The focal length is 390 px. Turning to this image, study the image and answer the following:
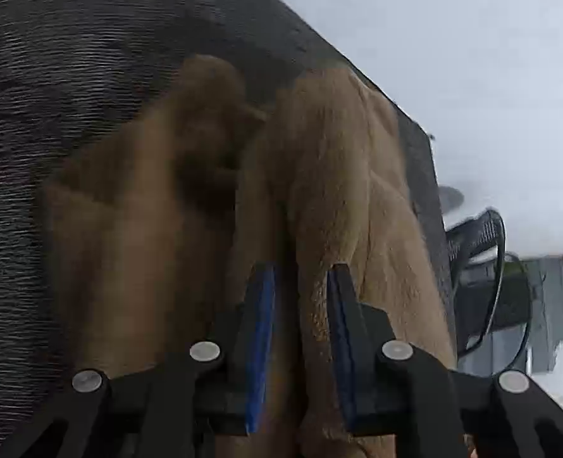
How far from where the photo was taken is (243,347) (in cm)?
8.6

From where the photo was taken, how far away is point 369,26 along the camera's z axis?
41.8cm

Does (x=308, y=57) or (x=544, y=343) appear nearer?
(x=308, y=57)

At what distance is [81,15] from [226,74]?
0.339 feet

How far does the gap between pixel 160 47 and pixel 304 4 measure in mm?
224

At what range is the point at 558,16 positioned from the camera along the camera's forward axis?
350 mm

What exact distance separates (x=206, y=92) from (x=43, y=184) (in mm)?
106

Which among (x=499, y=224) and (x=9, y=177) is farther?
(x=499, y=224)

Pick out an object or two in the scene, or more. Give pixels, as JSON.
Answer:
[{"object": "brown fleece garment", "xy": [357, 201]}]

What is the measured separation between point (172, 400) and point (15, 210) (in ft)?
0.464

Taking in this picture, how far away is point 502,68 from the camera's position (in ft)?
1.578

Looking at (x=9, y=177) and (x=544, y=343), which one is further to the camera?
(x=544, y=343)

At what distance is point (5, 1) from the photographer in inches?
5.79

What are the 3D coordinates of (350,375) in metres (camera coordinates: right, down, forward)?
(0.015, 0.033, 0.081)

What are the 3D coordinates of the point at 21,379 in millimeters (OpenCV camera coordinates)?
(-122, 77, 141)

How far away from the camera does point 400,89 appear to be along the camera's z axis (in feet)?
1.828

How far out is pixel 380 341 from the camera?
0.089m

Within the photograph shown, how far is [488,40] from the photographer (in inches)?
16.61
